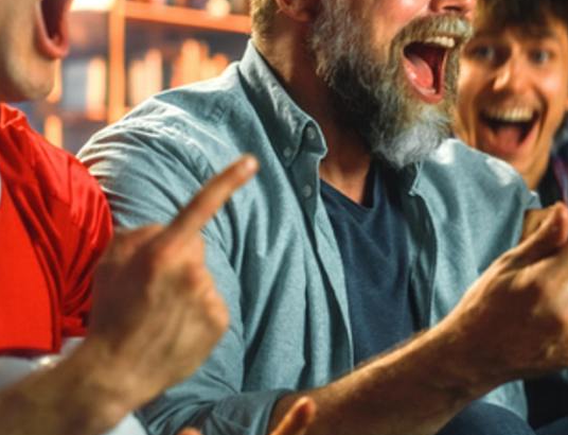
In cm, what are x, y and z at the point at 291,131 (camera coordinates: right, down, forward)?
(1, -10, 175)

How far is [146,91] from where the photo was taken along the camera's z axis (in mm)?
5578

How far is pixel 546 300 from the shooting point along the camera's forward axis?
49.3 inches

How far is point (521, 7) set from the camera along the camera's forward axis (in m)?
2.49

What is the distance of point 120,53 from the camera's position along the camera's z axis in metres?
5.49

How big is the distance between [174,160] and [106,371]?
22.8 inches

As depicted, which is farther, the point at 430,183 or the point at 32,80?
the point at 430,183

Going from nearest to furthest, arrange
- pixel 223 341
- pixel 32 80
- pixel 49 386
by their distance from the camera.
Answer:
pixel 49 386 → pixel 32 80 → pixel 223 341

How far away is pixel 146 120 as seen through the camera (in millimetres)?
1707

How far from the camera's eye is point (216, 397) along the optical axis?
1507mm

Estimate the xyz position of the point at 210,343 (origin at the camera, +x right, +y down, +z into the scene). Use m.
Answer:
(-0.06, 0.09, 1.11)

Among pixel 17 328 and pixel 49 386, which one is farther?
pixel 17 328

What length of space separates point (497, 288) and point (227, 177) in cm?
31

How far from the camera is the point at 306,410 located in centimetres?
119

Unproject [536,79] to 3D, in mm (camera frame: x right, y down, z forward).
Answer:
(430, -235, 2478)

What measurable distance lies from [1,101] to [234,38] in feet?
15.1

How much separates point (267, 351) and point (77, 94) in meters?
4.02

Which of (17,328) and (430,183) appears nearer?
(17,328)

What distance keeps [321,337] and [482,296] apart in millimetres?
388

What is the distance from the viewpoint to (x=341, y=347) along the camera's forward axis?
166cm

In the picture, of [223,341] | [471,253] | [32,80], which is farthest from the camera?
[471,253]

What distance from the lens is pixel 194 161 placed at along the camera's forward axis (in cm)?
165

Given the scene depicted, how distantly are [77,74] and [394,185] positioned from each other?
379 cm
